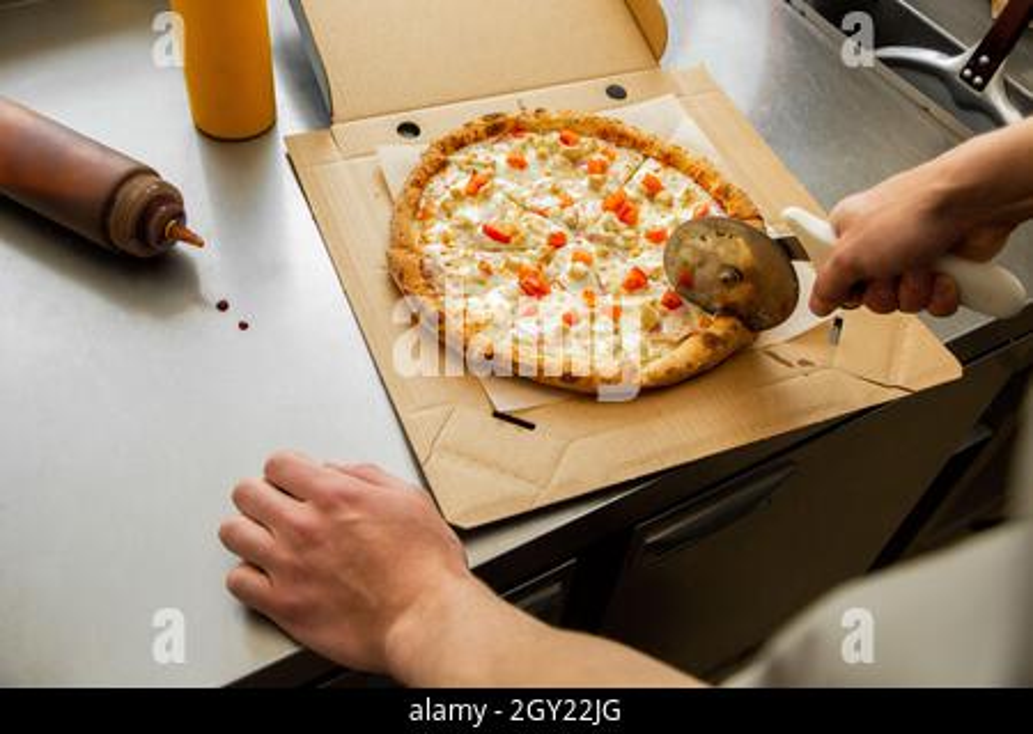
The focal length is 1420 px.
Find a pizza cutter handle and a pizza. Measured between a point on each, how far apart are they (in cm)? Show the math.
Pizza cutter handle: pixel (965, 271), depth ~ 91.0 cm
Pizza: pixel (563, 248), depth ~ 100.8 cm
Offset across the image ~ 25.6 cm
Depth offset = 100.8 - 91.0 = 9.8 cm
Total distance = sqrt(offset across the image**2 + depth offset**2) = sqrt(25.6**2 + 9.8**2) = 27.4 cm
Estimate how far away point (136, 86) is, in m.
1.038
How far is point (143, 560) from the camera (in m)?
0.806
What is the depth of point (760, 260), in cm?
93.6
